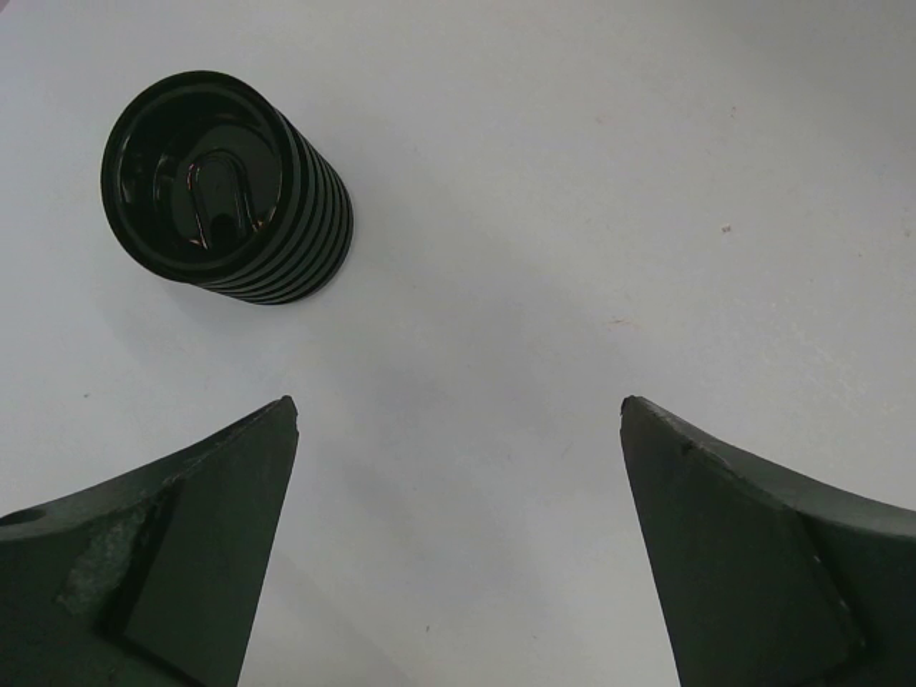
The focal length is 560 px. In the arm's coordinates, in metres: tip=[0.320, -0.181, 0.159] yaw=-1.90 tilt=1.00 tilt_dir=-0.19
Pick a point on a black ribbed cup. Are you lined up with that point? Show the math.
Black ribbed cup: at (221, 199)
Spot straight below the gripper: (518, 411)
Offset right in the image ≈ -0.127 m
Offset up in the image ≈ 0.097 m
Image right, in the arm's axes = (cos(yaw), sin(yaw)) = (cos(-1.90), sin(-1.90)) = (-0.323, -0.946)
Image up, in the arm's axes = (-sin(yaw), cos(yaw)) = (0.946, -0.323)
Move = offset right × image right + offset up × image up = -0.127 × (-0.323, -0.946) + 0.097 × (0.946, -0.323) = (0.133, 0.089) m
Goal = tip + move = (0.320, -0.181) + (0.133, 0.089) = (0.453, -0.092) m
Length of the move = √(0.133² + 0.089²) = 0.160 m
Lined up (within 0.02 m)? 0.160 ≥ 0.02, so no
